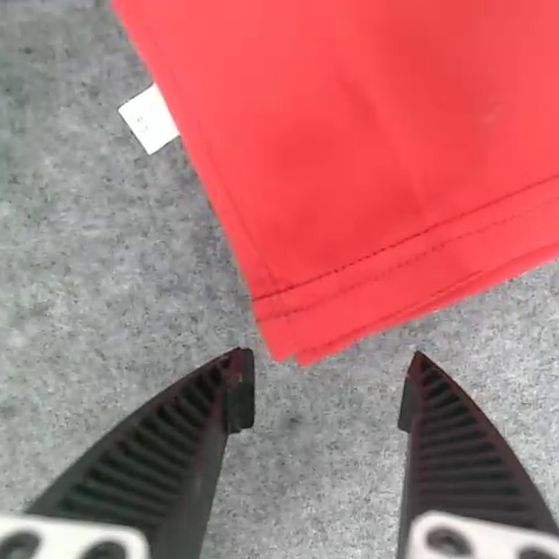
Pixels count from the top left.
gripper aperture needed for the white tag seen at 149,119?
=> 1.1 cm
